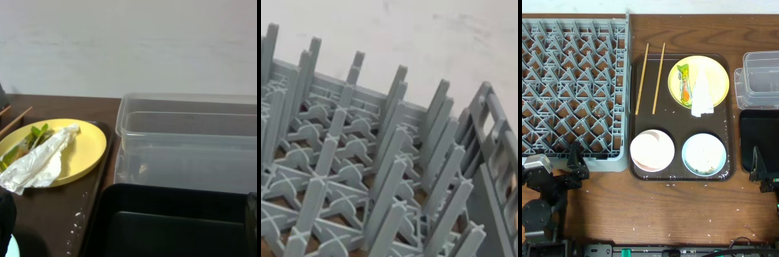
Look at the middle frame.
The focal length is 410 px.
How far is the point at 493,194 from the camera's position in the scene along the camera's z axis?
0.376 m

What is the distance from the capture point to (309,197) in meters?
0.251

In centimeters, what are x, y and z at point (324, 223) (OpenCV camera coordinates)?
(-5.3, 7.7, 32.8)

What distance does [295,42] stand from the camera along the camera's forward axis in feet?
1.938

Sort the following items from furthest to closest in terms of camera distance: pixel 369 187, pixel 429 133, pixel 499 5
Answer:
pixel 499 5, pixel 429 133, pixel 369 187

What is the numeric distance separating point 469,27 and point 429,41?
0.055 metres

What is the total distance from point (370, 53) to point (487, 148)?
241mm

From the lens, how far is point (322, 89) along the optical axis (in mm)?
546

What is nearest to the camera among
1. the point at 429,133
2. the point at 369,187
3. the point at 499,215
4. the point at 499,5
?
the point at 499,215

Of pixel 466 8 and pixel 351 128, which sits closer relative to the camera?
pixel 351 128

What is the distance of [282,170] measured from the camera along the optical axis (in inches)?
14.58

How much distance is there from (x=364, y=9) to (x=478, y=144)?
9.71 inches

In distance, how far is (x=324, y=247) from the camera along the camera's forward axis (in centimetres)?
30.2

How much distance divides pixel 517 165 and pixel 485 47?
27.3cm

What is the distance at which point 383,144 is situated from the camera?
0.433 metres

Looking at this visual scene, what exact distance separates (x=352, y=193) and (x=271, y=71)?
0.781ft

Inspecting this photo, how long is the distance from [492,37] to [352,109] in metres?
0.216

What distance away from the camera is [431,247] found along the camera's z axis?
1.110 ft

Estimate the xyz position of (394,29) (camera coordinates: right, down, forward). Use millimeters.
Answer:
(5, -135, 581)

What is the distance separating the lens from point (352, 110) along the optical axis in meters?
0.530

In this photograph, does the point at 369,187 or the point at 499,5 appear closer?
the point at 369,187

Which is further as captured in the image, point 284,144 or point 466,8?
point 466,8

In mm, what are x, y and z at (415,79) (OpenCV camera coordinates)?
(37, -70, 608)
